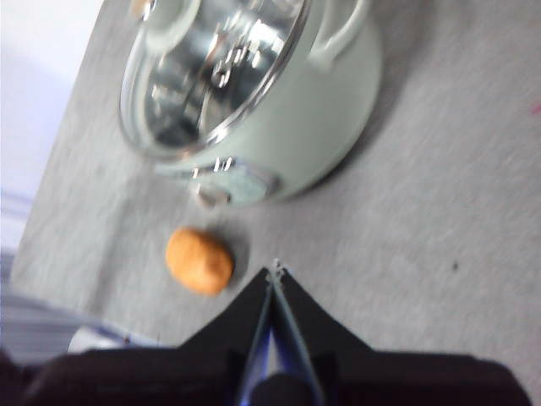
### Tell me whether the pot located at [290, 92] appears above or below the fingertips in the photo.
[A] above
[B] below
[A]

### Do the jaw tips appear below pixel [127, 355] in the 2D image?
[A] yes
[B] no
[B]

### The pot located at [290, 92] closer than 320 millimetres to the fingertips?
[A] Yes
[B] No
[A]

